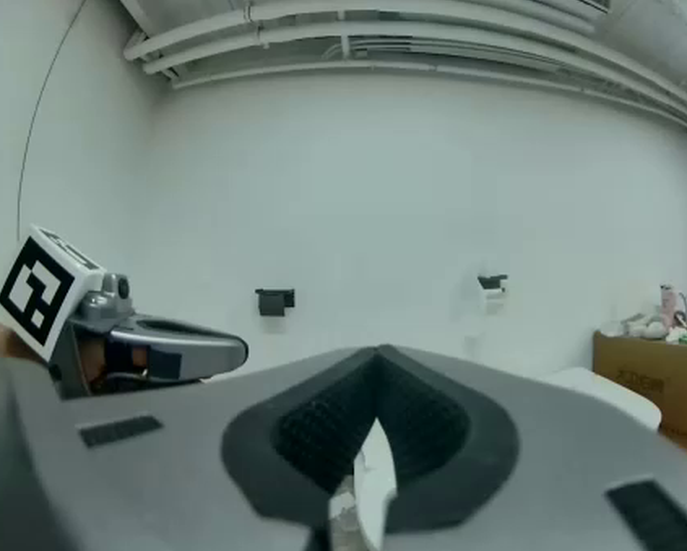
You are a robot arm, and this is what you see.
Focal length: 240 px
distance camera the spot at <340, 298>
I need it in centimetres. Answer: It's roughly 131.4 cm from the lens.
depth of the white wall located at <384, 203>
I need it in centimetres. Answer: Looks like 130.2 cm.
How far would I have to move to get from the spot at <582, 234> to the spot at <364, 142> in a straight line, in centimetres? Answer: Straight line: 160.3 cm.
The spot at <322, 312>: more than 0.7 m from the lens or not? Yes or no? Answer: yes
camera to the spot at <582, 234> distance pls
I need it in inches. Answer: 46.7 in.
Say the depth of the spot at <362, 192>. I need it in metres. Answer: Roughly 1.312 m from the viewpoint.
